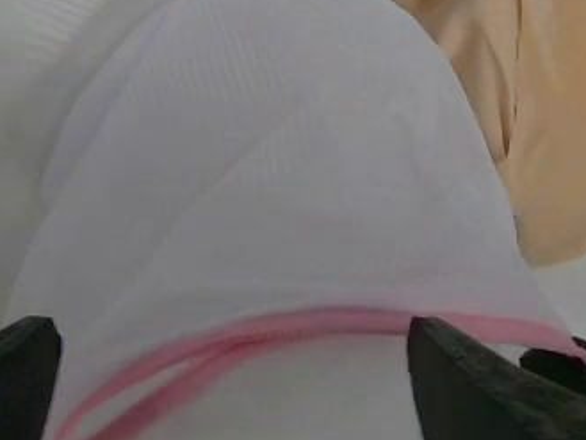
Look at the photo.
**Question:** Tell me the distance from the viewpoint to pixel <114, 2>. (in m) No need to be exact. Leave out the unit.
**Answer:** 0.23

**Question:** Q: distance between pixel <439, 350> and pixel <561, 278>? (in m) No need to be exact. Leave out the unit.
**Answer:** 0.30

**Question:** What's the straight distance from pixel <357, 143> over to pixel <469, 323>? (in m) No need to be exact. Leave out the unit.
**Answer:** 0.07

**Question:** Which has the lower depth value, pixel <561, 278> or pixel <439, 350>?
**Answer:** pixel <439, 350>

**Question:** How far is it from pixel <114, 2> over to pixel <202, 113>? (in m) No need to be exact. Leave out the unit.
**Answer:** 0.05

**Question:** Who is nearer to the camera, pixel <18, 367> or pixel <469, 323>?
**Answer:** pixel <18, 367>

**Question:** Guess how far pixel <202, 113> is from the lens. (in m) No need to be exact. Leave out the unit.
**Answer:** 0.23

**Question:** Find out if pixel <357, 143> is farther than 0.1 meters from the camera
**Answer:** Yep

